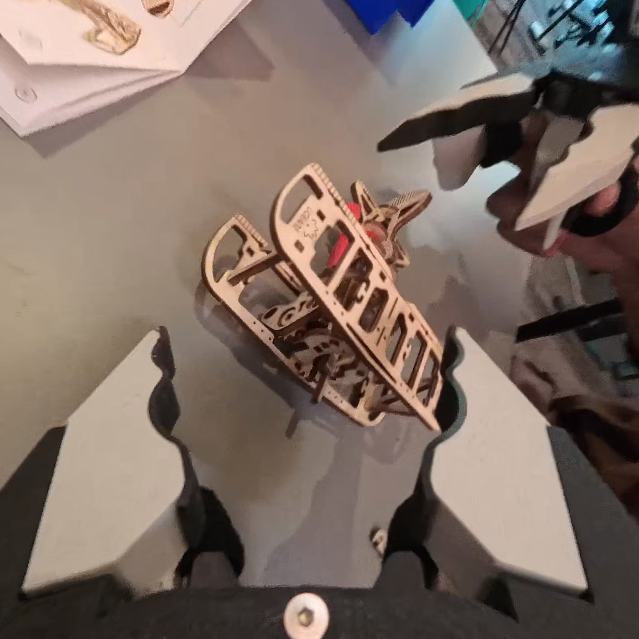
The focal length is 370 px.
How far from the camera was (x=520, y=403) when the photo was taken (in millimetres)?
94

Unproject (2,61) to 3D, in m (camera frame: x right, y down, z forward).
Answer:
(-0.118, -0.094, 0.147)

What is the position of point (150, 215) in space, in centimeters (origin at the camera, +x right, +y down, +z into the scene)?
(-7.5, -4.4, 16.9)

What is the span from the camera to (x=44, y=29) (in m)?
0.14

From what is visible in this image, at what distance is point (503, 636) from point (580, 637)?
0.044ft

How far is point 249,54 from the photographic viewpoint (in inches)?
9.40

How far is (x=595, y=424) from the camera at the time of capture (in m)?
0.33

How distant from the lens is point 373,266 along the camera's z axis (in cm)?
15.4

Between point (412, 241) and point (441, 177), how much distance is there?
47mm

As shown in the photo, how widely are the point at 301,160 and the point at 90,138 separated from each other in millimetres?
115

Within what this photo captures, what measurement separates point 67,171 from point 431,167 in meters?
0.27

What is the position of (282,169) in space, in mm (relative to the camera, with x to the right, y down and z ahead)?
(-22, -85, 226)

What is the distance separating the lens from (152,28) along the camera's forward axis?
0.647 feet

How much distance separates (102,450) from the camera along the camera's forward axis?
0.08 meters

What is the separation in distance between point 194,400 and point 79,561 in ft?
0.32

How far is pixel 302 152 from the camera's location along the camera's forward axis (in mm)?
241

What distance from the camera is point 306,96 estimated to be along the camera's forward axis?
0.26 m
